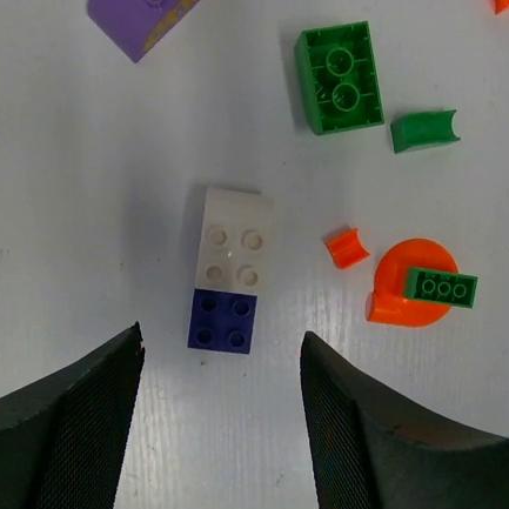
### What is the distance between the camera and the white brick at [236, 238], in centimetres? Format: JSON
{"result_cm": 20.6}

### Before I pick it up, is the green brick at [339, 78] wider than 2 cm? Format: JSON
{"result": true}

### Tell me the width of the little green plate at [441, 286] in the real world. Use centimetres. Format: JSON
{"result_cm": 1.7}

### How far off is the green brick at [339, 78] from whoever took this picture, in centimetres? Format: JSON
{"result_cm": 21.4}

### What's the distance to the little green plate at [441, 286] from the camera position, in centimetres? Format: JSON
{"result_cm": 22.3}

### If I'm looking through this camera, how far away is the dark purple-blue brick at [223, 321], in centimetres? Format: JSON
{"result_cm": 22.8}

